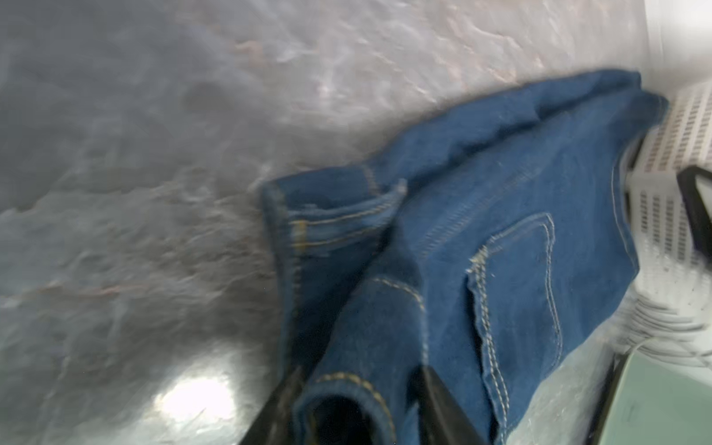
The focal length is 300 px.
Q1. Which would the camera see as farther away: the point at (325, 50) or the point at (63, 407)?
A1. The point at (325, 50).

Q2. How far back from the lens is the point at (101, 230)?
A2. 8 centimeters.

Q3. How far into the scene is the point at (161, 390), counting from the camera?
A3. 10 centimeters.

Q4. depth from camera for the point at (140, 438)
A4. 10 centimeters.

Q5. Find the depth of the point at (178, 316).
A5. 10 centimeters.

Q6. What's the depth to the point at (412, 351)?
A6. 9 centimeters.

